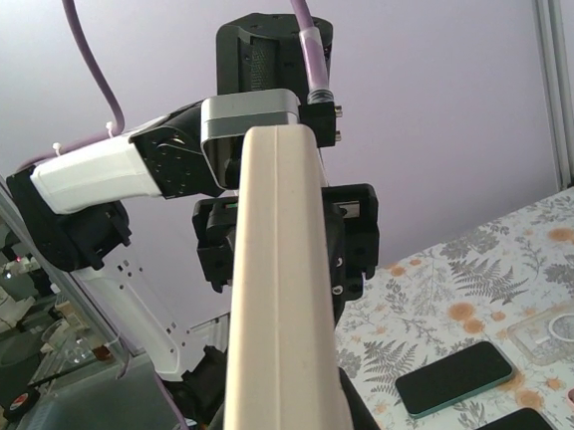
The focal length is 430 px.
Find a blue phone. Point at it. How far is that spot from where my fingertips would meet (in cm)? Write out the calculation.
Where the fingertips would meet: at (298, 394), depth ≈ 9.5 cm
Blue phone: at (476, 368), depth ≈ 57.2 cm
Ahead = object depth − fingertip depth = 57.2 − 9.5 = 47.7 cm
Right of the fingertips ≈ 24.9 cm
Down from the fingertips ≈ 13.5 cm
Distance = √(ahead² + right² + down²) = √(47.7² + 24.9² + 13.5²) = 55.5 cm
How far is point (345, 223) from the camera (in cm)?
23.8
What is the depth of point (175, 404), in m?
0.596
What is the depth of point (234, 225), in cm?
22.3
